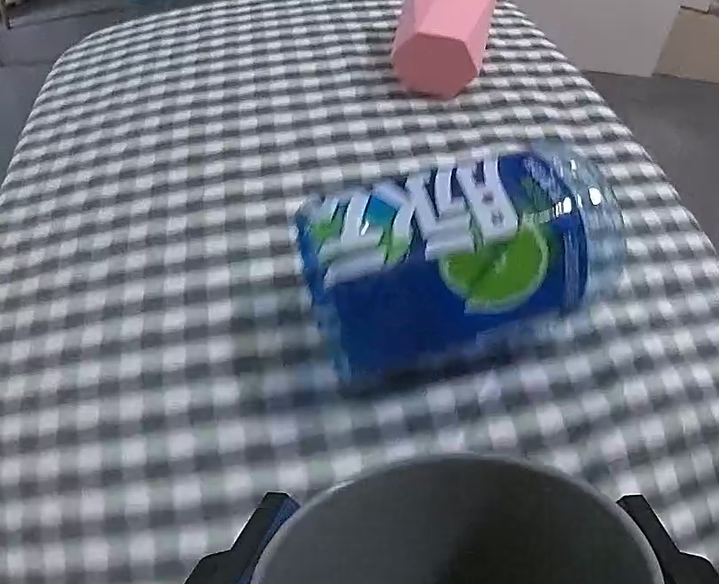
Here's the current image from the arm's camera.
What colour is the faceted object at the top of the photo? Pink
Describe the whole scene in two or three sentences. A plastic drink bottle with a printed label lies on its side on a checked cloth. A faceted object stands or lies beyond it near the far edge, and a grey, round-rimmed container is held by the gripper at the bottom of the view. Grey floor can be seen past the edges of the cloth.
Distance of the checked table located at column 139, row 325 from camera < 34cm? Yes
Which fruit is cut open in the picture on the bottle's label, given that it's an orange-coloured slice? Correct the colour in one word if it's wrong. Green
